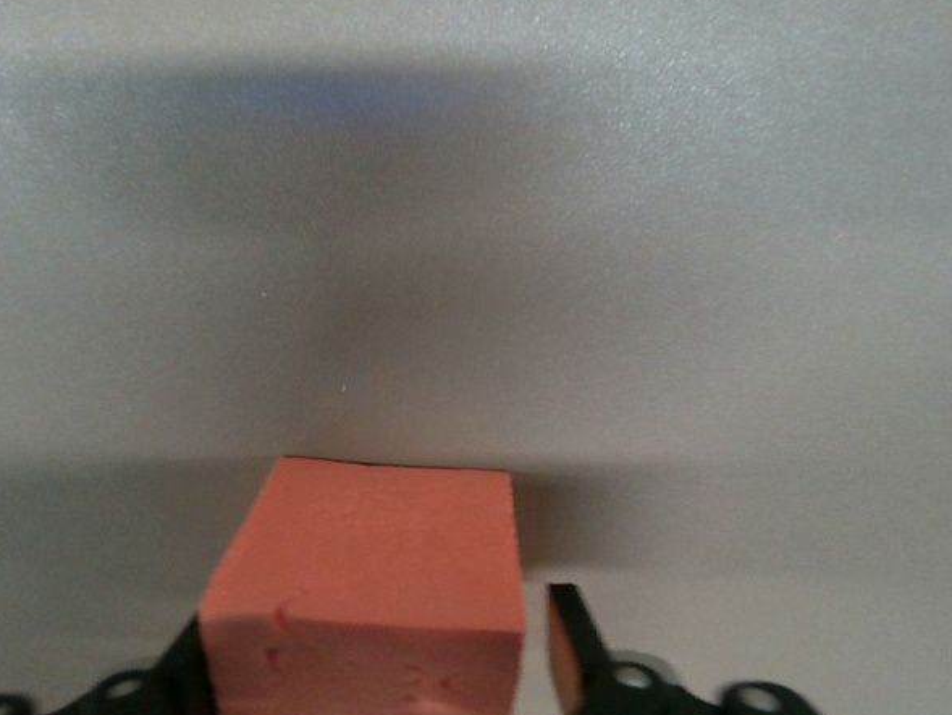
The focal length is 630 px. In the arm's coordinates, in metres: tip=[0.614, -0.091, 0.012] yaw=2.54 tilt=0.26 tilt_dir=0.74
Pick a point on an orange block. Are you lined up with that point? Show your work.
Orange block: at (361, 615)
Where the gripper would land: (397, 607)
Offset right in the image: about -0.003 m
Offset up in the image: about 0.029 m
Image right, in the arm's axes = (cos(yaw), sin(yaw)) = (cos(2.54), sin(2.54)) = (-0.824, 0.566)
Image up, in the arm's axes = (-sin(yaw), cos(yaw)) = (-0.566, -0.824)
Move = offset right * image right + offset up * image up = -0.003 * (-0.824, 0.566) + 0.029 * (-0.566, -0.824) = (-0.014, -0.026) m
New position = tip + move = (0.614, -0.091) + (-0.014, -0.026) = (0.600, -0.117) m
Distance to move = sqrt((-0.014)^2 + (-0.026)^2) = 0.030 m
Lined up (within 0.02 m)? 0.030 >= 0.02, so no
